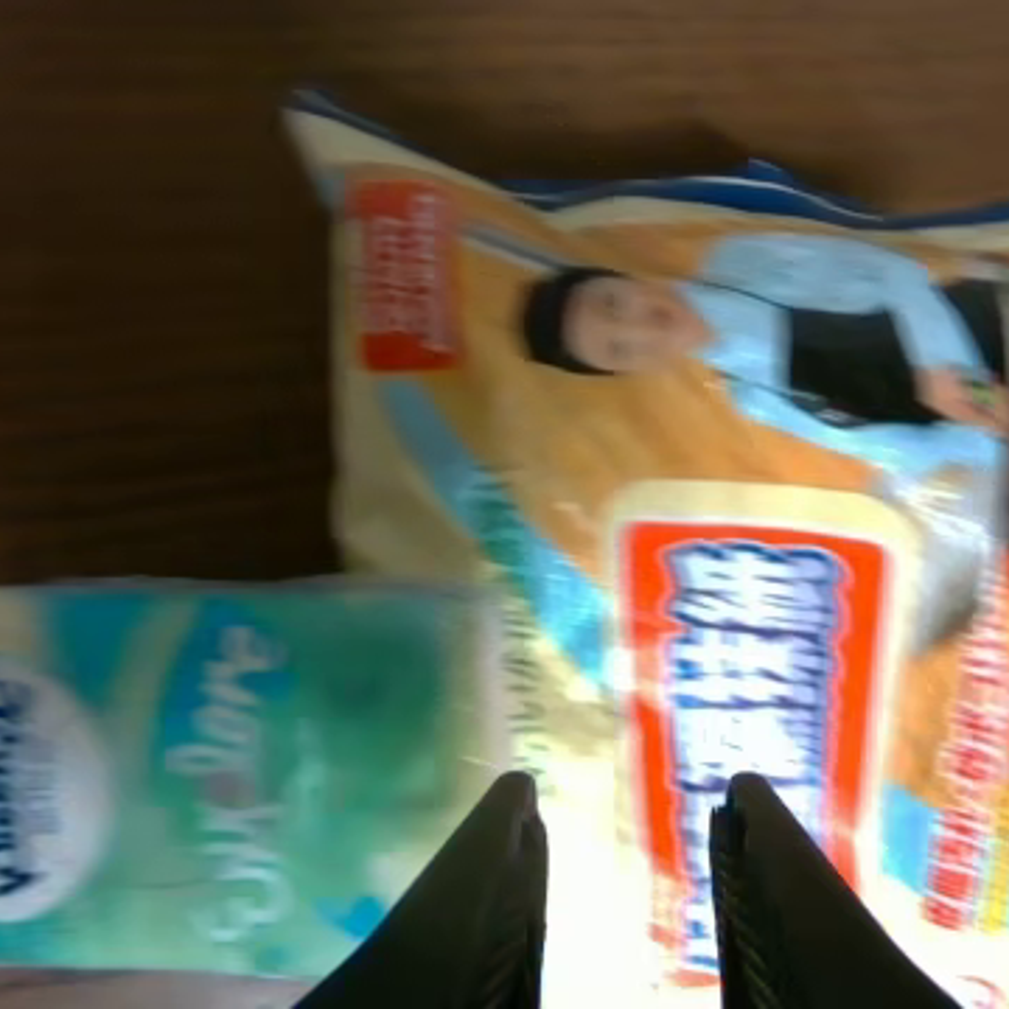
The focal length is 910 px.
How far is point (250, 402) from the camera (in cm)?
15.8
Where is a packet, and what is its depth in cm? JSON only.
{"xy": [679, 374], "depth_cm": 13.3}
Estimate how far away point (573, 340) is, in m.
0.134
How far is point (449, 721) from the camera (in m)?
0.128
